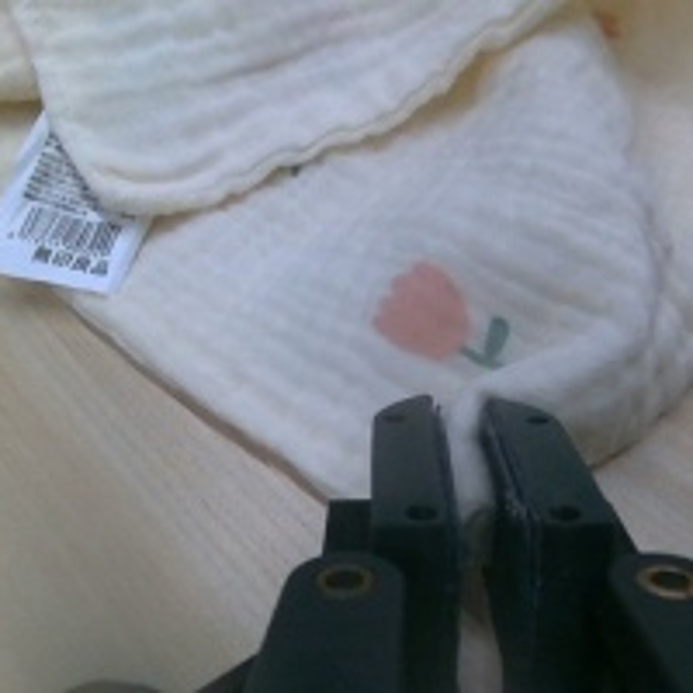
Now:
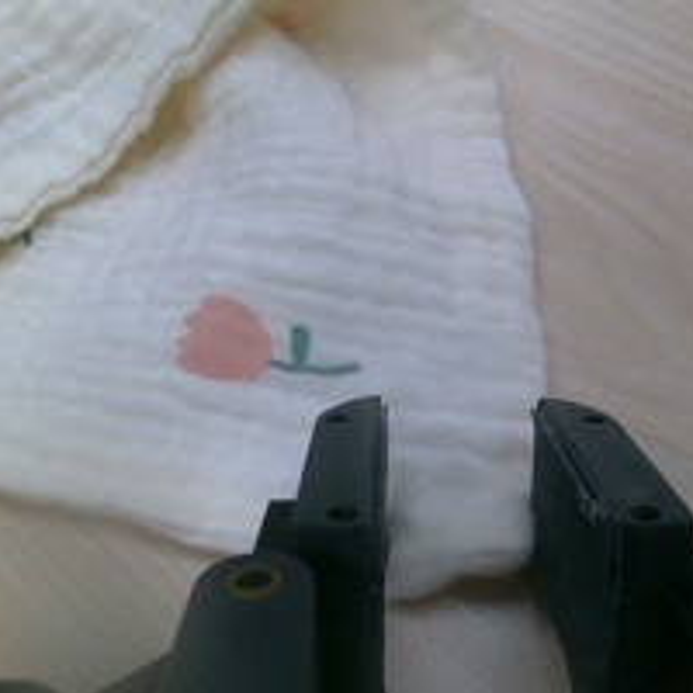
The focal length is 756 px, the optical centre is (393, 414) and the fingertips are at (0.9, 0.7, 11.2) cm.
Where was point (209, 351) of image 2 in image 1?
[405, 319]
